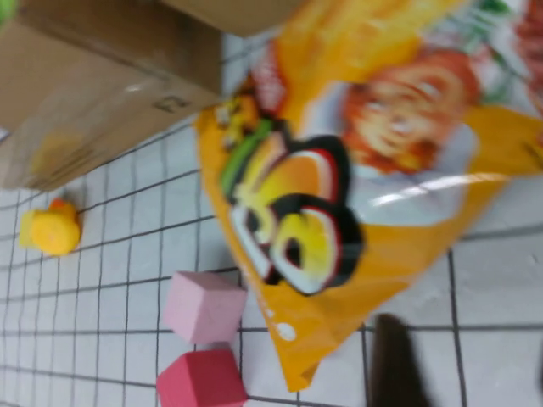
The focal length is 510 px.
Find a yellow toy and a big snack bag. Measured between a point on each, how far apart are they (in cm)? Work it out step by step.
Yellow toy: at (52, 231), depth ≈ 49.4 cm
Big snack bag: at (383, 119), depth ≈ 16.3 cm
Difference across the image ≈ 24.8 cm
Depth difference = 49.4 - 16.3 = 33.1 cm
Distance = √(difference across the image² + depth difference²) = √(24.8² + 33.1²) = 41.4 cm
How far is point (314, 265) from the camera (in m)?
0.20
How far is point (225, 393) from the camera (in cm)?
30.4
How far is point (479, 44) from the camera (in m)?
0.16
